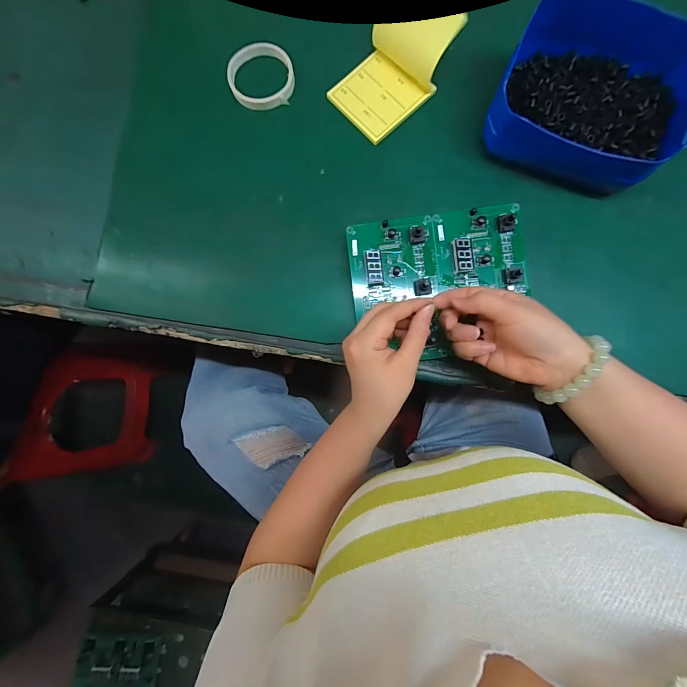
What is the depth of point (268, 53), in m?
0.43
